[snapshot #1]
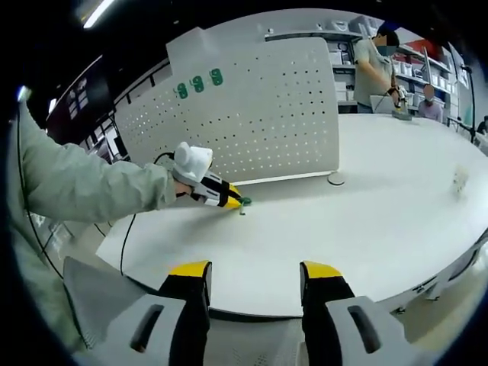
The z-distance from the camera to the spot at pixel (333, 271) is 8 cm.
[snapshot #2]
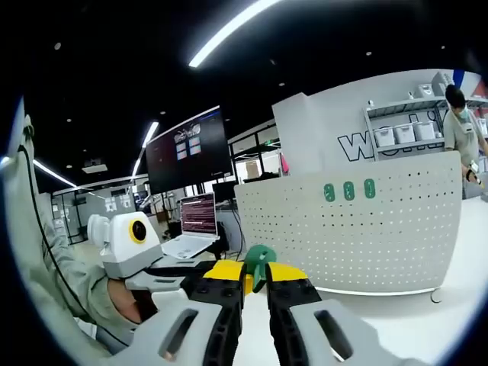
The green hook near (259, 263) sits 12 cm from the camera.
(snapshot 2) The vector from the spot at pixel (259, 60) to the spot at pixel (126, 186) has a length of 572 cm.
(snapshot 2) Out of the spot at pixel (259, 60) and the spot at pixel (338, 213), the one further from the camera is the spot at pixel (259, 60).
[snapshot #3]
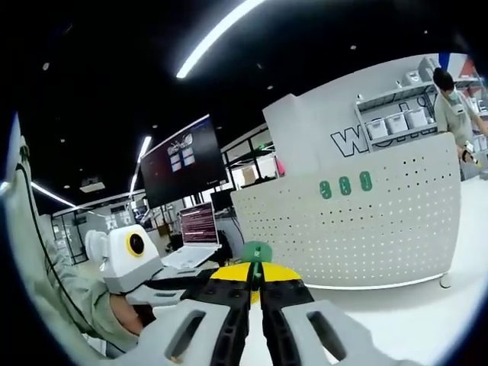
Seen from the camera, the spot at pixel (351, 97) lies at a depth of 206 cm.
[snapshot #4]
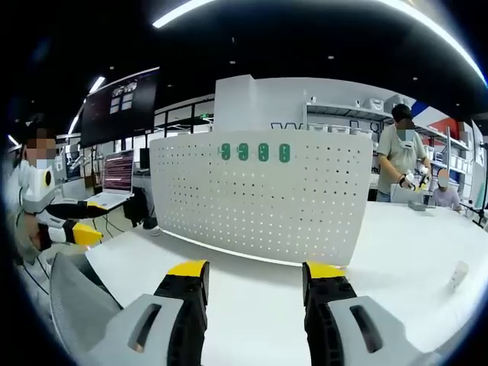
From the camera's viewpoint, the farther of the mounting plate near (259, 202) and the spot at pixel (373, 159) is the spot at pixel (373, 159).
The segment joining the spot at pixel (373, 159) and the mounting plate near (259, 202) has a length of 281 cm.
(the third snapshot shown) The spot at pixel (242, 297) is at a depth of 6 cm.
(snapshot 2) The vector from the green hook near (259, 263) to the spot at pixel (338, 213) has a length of 31 cm.
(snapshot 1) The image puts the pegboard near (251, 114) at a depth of 36 cm.
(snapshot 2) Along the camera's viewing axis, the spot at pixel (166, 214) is 391 cm out.
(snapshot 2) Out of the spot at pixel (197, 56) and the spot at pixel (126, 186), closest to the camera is the spot at pixel (197, 56).
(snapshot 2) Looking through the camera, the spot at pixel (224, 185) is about 306 cm away.
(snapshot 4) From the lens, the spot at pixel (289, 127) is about 269 cm away.
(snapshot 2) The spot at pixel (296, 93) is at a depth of 264 cm.
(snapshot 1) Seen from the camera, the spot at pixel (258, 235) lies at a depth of 32 cm.
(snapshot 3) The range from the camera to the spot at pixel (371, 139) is 162 cm.
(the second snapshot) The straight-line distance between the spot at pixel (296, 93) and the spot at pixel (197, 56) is 207 cm.
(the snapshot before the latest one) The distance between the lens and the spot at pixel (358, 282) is 33 cm.
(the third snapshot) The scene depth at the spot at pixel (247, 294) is 7 cm.
